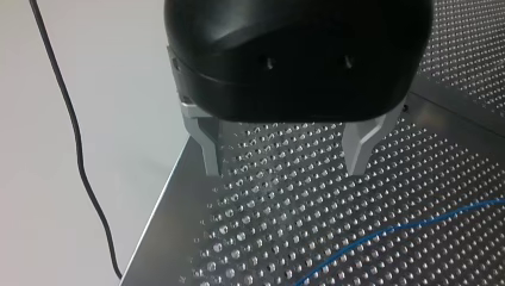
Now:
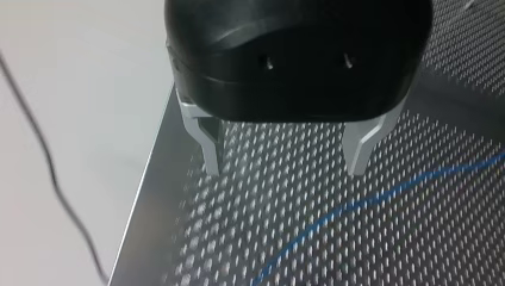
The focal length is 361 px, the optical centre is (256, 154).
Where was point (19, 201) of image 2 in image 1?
[39, 184]
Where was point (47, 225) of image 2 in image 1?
[64, 212]
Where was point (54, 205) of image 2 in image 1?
[74, 191]
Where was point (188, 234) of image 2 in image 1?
[212, 238]
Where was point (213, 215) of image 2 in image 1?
[240, 220]
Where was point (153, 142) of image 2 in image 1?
[183, 137]
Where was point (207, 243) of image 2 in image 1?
[231, 250]
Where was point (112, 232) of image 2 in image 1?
[132, 227]
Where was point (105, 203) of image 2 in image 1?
[128, 195]
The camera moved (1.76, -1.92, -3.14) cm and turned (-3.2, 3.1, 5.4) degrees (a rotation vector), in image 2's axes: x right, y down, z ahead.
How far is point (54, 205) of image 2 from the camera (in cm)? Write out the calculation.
In image 1: (74, 191)
Lens distortion: small
With the camera's turn undone = (74, 191) rotated by (3.2, -3.1, -5.4) degrees = (53, 190)
Disparity in y = 190 - 205 = -15 px
Pixels from centre = 190 - 154 = 36 px
Depth = (focal length * move down - pixels from centre * move ahead) / disparity = (361 * (-1.92) - 36 * (-3.14)) / (-15) = (-693.12 - (-113.04)) / (-15) = -580.08 / (-15) = 38.7 cm
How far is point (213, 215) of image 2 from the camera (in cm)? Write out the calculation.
In image 1: (240, 220)
Lens distortion: small
With the camera's turn undone = (240, 220) rotated by (3.2, -3.1, -5.4) degrees = (226, 202)
Disparity in x = 226 - 213 = 13 px
Pixels from centre = 226 - 256 = -30 px
Depth = (focal length * move right - pixels from centre * move ahead) / disparity = (361 * 1.76 - (-30) * (-3.14)) / 13 = (635.36 - 94.2) / 13 = 541.16 / 13 = 41.6 cm
